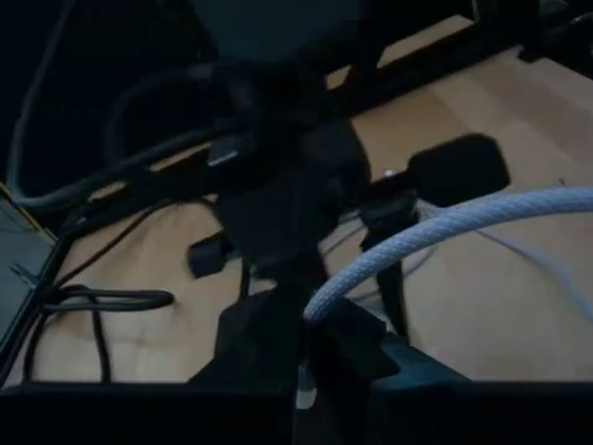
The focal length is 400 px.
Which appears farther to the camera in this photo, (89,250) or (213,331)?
(89,250)

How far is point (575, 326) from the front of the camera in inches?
10.25

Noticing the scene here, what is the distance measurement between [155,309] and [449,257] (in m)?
0.298

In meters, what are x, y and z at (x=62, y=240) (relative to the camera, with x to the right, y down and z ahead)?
(-0.379, 0.029, 0.613)

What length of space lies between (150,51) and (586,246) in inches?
38.26

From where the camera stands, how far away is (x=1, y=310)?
217.1 centimetres

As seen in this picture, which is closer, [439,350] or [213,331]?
[439,350]

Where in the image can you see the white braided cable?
(323, 304)

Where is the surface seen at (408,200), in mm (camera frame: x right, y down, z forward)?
(58, -11, 215)

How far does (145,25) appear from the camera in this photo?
91.9cm

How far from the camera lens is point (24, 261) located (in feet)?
8.261

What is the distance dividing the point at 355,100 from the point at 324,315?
0.514 metres

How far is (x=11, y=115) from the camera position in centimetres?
106.0

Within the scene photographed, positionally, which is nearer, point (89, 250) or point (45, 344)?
point (45, 344)

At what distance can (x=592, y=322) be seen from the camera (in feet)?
0.849

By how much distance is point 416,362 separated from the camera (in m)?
0.064

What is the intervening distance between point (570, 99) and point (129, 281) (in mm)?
517

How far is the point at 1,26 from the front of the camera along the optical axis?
0.910 m
